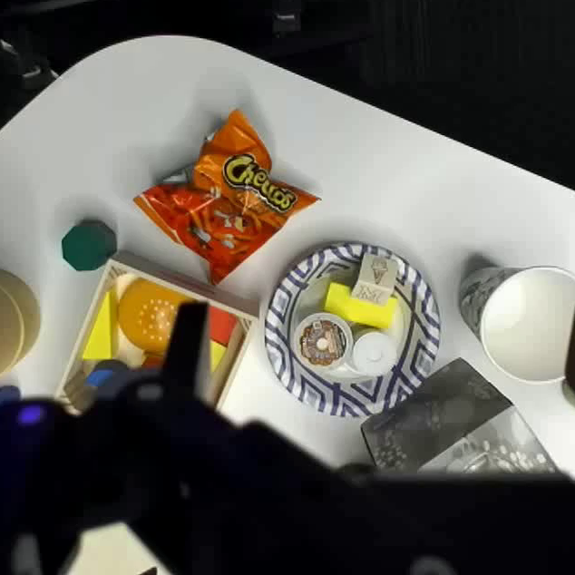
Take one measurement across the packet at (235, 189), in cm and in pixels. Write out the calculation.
Actual span ~ 10.9 cm
Edge pixels: (176, 242), (270, 159)
Span in pixels = sqrt((270 - 176)**2 + (242 - 159)**2) = 125 px
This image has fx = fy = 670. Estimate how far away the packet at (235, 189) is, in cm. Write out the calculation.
Distance from the camera = focal length * actual span / span in pixels = 670 * 10.9 / 125 = 58.4 cm
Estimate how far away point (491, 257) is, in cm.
60.7
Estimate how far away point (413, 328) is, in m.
0.60
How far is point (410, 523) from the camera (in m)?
0.08
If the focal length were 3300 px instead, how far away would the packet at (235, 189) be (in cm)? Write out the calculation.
Distance from the camera = focal length * actual span / span in pixels = 3300 * 10.9 / 125 = 287.8 cm
